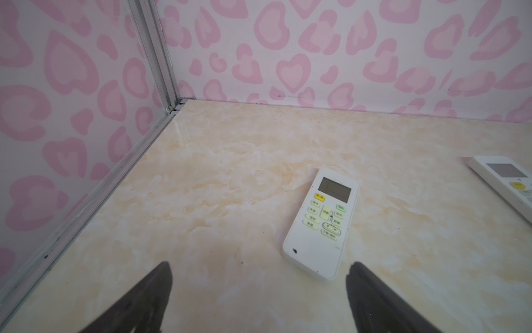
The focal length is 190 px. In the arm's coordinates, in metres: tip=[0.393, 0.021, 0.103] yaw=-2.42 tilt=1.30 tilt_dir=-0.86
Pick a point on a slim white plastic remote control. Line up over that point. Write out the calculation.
Slim white plastic remote control: pixel (314, 241)
Where the gripper would land: (255, 319)
Gap right in the image ≈ 0.061 m
Gap up in the image ≈ 0.056 m
Image right, in the arm's axes = (cos(yaw), sin(yaw)) = (cos(-2.42), sin(-2.42)) = (-0.751, -0.661)
Image up, in the arm's axes = (-sin(yaw), cos(yaw)) = (0.661, -0.751)
Move = gap right × image right + gap up × image up = 0.061 × (-0.751, -0.661) + 0.056 × (0.661, -0.751) = (-0.009, -0.082) m
Target = tip + move = (0.393, 0.021) + (-0.009, -0.082) = (0.384, -0.061) m
Distance to move = √((-0.009)² + (-0.082)²) = 0.082 m
Lined up to begin with (within 0.02 m)? 0.082 ≥ 0.02, so no
